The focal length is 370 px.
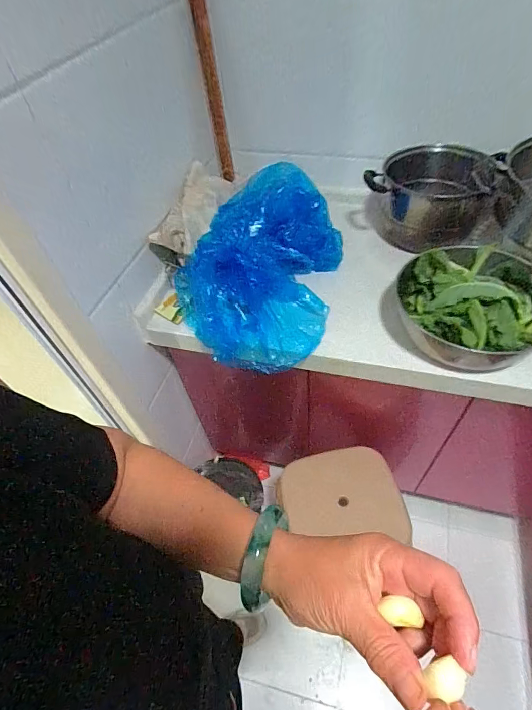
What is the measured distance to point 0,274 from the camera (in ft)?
1.953

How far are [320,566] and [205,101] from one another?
41.73 inches

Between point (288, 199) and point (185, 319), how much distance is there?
0.347 m

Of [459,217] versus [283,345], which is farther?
[459,217]

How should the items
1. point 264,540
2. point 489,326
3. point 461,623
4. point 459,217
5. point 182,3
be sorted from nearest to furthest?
point 461,623, point 264,540, point 489,326, point 182,3, point 459,217

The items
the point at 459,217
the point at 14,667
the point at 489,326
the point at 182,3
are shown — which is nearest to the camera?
the point at 14,667

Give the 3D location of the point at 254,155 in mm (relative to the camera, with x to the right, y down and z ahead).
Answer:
(-24, -557, 1193)

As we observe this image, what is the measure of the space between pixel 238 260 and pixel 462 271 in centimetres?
47.9

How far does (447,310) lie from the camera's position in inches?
29.45

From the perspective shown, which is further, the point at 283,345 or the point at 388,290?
the point at 388,290

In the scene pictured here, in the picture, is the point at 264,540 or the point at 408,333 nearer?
the point at 264,540

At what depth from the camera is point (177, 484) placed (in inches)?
11.72

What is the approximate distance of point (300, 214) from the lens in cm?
88.0

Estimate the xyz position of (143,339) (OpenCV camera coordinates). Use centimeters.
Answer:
(-27.4, -2.2, 88.6)

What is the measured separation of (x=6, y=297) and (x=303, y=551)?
24.76 inches

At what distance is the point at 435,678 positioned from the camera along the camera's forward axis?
14.7 cm

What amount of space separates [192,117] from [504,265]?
0.803 metres

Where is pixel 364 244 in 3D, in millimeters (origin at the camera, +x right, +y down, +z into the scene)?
(266, -275, 1028)

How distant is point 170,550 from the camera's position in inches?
10.81

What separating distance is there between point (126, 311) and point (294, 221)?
41.2cm

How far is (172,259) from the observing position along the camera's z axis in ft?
2.933

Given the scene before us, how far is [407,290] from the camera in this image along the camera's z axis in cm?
84.7

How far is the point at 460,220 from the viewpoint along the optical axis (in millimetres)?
887
